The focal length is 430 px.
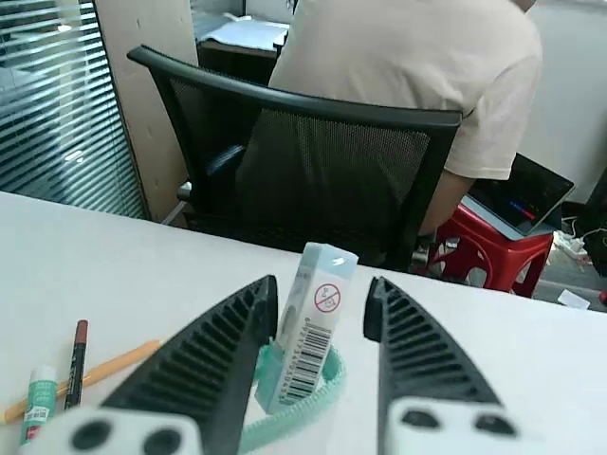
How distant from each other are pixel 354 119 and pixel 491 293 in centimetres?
26.9

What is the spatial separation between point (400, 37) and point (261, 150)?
25.4 cm

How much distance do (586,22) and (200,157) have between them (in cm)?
162.6

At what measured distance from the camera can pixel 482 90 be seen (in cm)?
57.5

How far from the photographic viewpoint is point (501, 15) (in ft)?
1.822

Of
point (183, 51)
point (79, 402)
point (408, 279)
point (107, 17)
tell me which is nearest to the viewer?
point (79, 402)

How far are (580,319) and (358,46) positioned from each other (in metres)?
0.442

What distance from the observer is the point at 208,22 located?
1.610m

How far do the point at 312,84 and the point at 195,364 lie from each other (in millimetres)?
582

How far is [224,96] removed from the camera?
0.576 m

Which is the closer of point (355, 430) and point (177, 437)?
point (177, 437)

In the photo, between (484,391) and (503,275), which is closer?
(484,391)

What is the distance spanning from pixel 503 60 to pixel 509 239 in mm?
666

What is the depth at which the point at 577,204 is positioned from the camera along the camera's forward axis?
1.925 m

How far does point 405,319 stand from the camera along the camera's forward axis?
0.359 feet

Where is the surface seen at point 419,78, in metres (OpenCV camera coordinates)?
(0.141, -0.200, 0.573)

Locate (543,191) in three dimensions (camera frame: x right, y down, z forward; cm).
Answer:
(62.0, -9.7, 115.7)

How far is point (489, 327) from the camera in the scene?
0.473 meters

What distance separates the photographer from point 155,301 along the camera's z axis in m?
0.448

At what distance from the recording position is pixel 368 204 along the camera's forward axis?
0.650 m

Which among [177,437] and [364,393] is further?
[364,393]

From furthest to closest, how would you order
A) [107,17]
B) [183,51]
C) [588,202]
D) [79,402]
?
[588,202] > [183,51] > [107,17] > [79,402]

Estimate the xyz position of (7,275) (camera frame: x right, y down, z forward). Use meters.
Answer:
(-0.328, 0.051, 0.458)
